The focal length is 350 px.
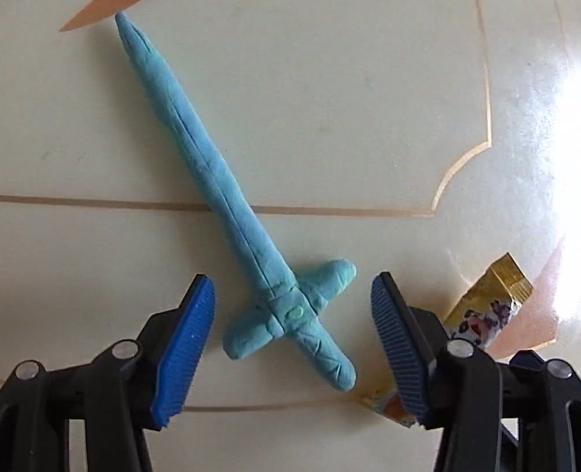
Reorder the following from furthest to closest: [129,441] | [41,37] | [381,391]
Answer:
[381,391] > [41,37] > [129,441]

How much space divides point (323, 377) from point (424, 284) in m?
0.071

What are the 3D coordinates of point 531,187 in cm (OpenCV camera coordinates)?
(15.4, -2.7, 18.7)

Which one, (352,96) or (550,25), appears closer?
(352,96)

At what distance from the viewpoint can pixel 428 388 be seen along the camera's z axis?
0.236ft

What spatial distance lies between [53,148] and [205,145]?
0.235ft

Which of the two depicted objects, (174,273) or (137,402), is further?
(174,273)

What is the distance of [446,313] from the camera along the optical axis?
182 millimetres

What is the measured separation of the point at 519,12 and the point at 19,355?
1.213ft

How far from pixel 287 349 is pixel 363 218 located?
0.235 ft

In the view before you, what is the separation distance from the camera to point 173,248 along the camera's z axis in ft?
0.478

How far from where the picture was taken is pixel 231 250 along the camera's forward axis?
151 mm

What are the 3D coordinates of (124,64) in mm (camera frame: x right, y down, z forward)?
(-73, -73, 129)

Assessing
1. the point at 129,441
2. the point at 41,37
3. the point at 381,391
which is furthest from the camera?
the point at 381,391

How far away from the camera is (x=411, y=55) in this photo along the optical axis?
15.7 cm

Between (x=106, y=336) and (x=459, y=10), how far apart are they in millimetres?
258

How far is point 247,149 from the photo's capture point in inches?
5.78

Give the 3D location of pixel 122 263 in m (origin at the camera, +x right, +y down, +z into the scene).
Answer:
(-0.073, 0.013, 0.142)

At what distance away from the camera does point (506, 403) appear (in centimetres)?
6.6

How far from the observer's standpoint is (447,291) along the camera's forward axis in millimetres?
180

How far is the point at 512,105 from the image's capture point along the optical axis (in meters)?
0.176
